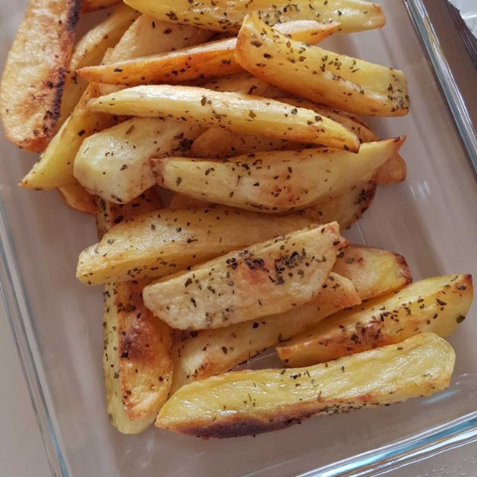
Depth estimate for the potato wedge at pixel (320, 380), please.
About 25.4 centimeters.

Please give distance of the potato wedge at pixel (320, 380) from the point at (137, 357).
About 5.8 centimeters.

Let me know the depth of the point at (249, 304).
About 25.5 centimeters.

Give me the range from the camera to the point at (279, 48).
About 25.1 centimeters.

If I drew a straight line from the point at (279, 48) to the point at (249, 304), how long would it be?
About 7.8 centimeters.

How far into the scene is the point at (370, 86), counting from the camera?
About 27.4 centimeters.

Check: the point at (137, 357) nearer than 39 centimeters to camera? (yes/no)
Yes.

